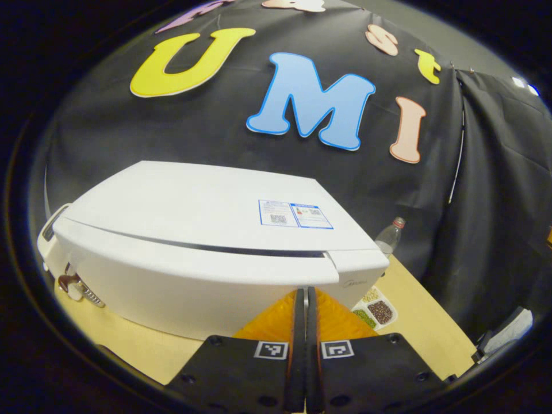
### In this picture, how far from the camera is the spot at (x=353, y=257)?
0.152 metres

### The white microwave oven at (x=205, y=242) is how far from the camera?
0.141 metres

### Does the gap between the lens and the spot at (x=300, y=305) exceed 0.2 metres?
no

